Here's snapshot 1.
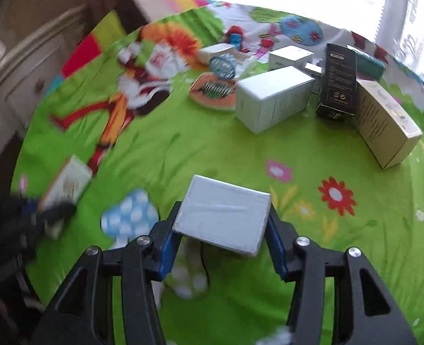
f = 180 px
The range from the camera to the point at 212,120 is 18.0 cm.
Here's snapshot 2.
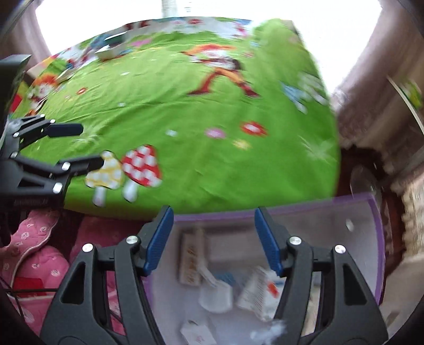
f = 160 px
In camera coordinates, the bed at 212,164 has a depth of 18.3 cm.
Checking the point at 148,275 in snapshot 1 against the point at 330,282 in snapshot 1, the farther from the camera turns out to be the point at 330,282 in snapshot 1.
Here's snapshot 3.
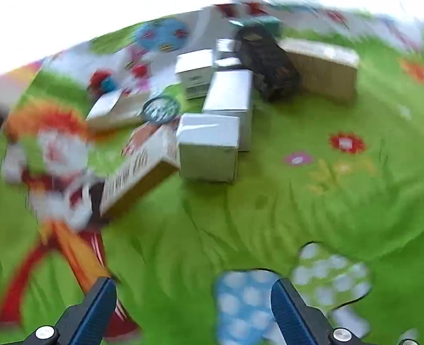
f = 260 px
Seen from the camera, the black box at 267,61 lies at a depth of 24.3 cm.
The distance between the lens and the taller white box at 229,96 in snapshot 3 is 19.3 cm.
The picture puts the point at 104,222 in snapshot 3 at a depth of 17.0 cm.
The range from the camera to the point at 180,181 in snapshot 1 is 14.6 cm.
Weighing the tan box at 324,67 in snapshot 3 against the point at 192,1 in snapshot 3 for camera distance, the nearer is the tan box at 324,67 in snapshot 3.
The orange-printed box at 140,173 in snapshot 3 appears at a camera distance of 15.8 cm.
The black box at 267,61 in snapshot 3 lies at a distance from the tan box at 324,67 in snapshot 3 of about 6.4 cm.
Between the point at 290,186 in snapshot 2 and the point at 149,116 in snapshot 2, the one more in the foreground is the point at 290,186 in snapshot 2.
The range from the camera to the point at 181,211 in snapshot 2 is 16.0 cm.
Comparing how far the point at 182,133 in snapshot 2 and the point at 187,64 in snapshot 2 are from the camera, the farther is the point at 187,64 in snapshot 2.
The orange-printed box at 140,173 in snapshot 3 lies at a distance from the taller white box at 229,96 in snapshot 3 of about 8.9 cm.
